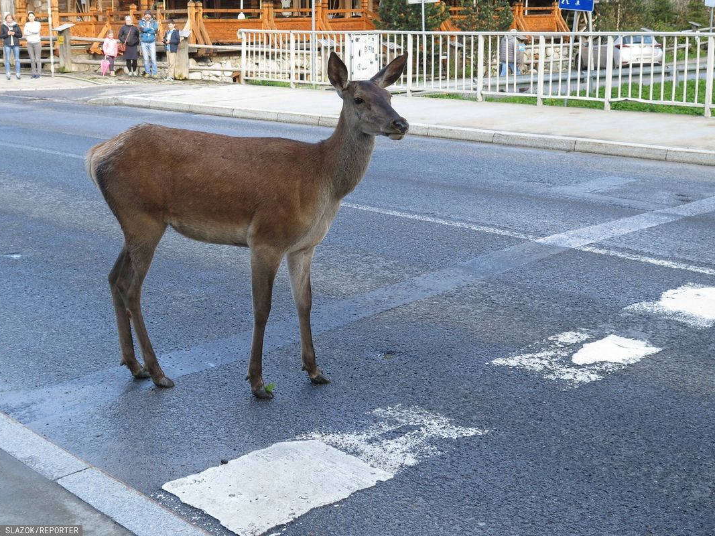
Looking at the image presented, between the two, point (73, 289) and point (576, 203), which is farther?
point (576, 203)

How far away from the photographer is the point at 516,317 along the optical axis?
672 cm

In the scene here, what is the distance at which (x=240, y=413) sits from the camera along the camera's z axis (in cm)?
517

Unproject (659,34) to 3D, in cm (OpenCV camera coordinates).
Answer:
(535, -414, 1707)

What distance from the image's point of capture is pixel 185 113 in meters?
21.4

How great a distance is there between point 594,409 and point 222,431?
1982 millimetres

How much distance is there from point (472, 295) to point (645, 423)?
2415 mm

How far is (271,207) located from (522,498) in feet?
6.68

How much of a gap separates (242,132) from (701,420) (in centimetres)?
1362

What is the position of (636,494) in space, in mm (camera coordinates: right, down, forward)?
(1231, 1000, 4247)

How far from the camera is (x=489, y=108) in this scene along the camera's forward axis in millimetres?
19306

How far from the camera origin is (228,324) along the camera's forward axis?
6698 millimetres

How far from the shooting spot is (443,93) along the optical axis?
73.6ft

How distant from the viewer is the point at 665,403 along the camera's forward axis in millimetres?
5238

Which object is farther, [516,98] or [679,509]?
[516,98]

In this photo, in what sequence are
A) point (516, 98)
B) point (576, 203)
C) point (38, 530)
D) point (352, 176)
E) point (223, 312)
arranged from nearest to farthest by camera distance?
point (38, 530) → point (352, 176) → point (223, 312) → point (576, 203) → point (516, 98)

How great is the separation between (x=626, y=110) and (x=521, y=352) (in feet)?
44.5

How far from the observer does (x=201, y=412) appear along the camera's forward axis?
520 centimetres

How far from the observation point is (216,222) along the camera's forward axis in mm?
5314

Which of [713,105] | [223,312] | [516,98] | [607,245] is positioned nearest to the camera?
[223,312]

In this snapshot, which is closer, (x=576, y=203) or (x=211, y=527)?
(x=211, y=527)

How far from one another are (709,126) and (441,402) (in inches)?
484

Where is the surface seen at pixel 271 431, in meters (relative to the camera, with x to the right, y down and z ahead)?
(-0.44, 0.84, 4.94)
